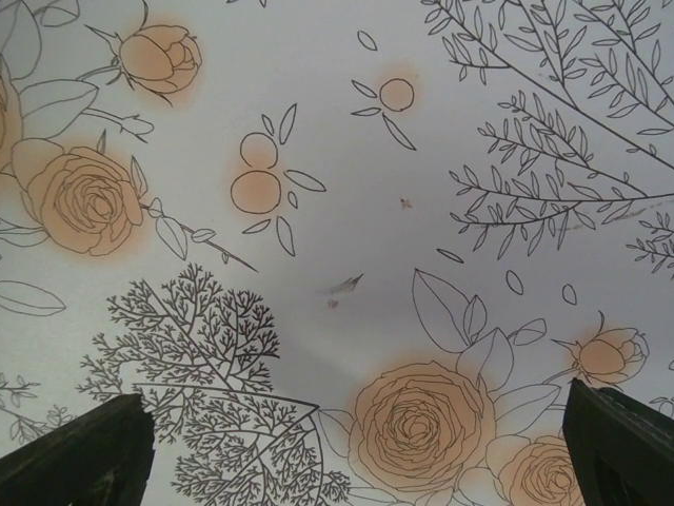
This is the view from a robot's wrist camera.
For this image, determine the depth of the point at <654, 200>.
Close to 11.3 centimeters.
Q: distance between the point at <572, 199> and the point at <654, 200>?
Looks like 2.2 centimeters.
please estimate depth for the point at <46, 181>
Maybe 11.6 centimeters.
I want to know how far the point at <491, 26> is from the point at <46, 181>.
roughly 11.6 centimeters
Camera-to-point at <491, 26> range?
Looks like 10.9 centimeters.
